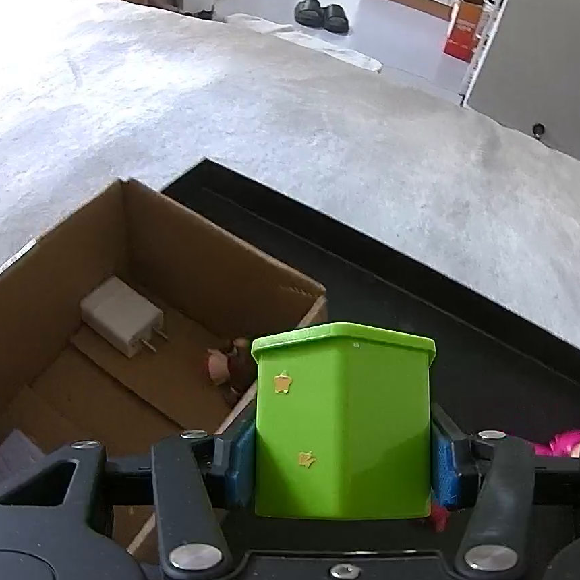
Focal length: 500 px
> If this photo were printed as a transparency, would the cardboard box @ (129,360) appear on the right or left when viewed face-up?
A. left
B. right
A. left
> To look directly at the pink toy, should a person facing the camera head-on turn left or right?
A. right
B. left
B. left
